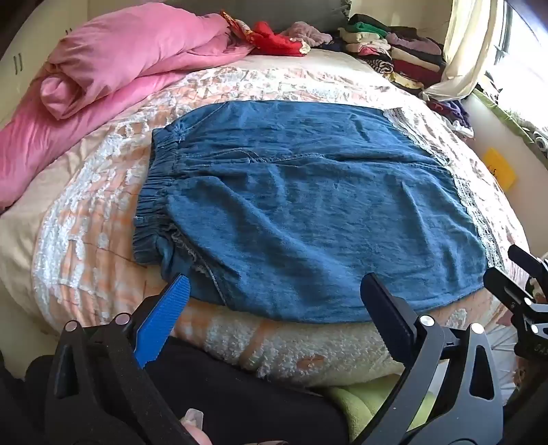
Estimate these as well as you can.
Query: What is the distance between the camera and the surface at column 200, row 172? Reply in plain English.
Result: It's 210 millimetres away.
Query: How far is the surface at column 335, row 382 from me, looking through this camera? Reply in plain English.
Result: 171 millimetres.
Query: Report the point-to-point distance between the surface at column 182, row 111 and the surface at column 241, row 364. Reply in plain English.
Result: Just about 387 millimetres.
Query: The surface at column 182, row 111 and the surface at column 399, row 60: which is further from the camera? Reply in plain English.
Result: The surface at column 399, row 60 is further.
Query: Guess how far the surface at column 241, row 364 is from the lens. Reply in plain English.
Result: That's 165 millimetres.
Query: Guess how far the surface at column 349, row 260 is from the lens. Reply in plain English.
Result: Somewhere near 187 millimetres.
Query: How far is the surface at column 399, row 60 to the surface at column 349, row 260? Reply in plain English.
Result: About 1896 millimetres apart.
